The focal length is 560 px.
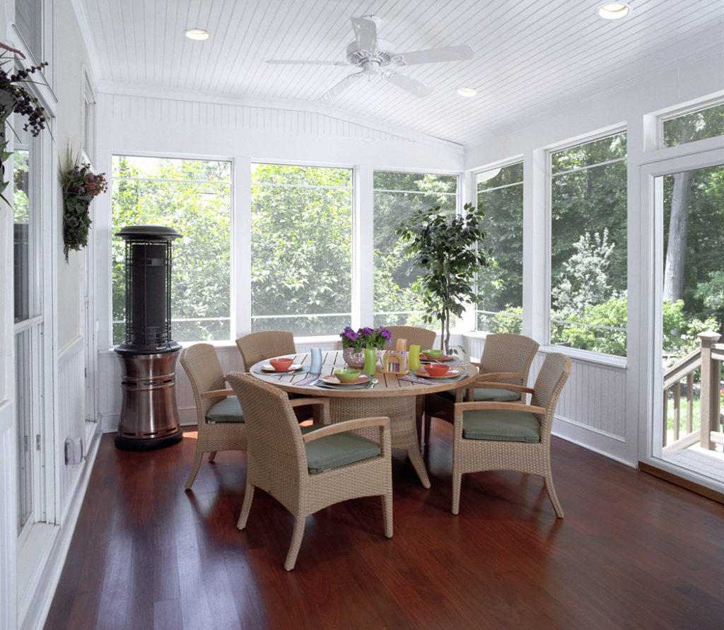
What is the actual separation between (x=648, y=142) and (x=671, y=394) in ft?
5.82

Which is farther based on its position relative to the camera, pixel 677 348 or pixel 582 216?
pixel 582 216

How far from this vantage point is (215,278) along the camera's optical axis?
5363mm

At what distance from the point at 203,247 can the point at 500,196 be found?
3.00 meters

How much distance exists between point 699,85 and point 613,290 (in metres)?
1.53

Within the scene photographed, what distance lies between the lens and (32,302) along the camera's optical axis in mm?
2537

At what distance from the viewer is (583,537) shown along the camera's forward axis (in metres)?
2.95

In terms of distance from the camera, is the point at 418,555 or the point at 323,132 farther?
the point at 323,132

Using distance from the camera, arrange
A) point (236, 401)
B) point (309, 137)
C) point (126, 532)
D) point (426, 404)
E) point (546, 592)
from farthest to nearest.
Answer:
1. point (309, 137)
2. point (426, 404)
3. point (236, 401)
4. point (126, 532)
5. point (546, 592)

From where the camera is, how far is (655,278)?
396cm

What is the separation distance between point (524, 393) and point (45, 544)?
3.04m

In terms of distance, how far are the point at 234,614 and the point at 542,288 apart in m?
3.92

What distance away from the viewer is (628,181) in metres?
4.12

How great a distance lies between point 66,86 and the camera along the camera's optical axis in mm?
3156

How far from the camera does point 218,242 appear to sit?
17.6ft

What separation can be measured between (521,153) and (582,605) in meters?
4.05

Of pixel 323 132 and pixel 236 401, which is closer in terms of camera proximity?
pixel 236 401

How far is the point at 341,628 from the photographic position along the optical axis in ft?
7.19

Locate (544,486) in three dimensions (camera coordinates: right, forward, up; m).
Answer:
(1.19, 3.68, -1.12)

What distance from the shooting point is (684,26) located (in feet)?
11.0

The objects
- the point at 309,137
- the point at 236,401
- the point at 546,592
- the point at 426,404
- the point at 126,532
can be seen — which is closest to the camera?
the point at 546,592

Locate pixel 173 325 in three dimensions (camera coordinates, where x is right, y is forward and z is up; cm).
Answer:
(-175, 523, -10)

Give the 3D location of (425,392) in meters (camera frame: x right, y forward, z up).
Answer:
(0.37, 3.28, -0.45)
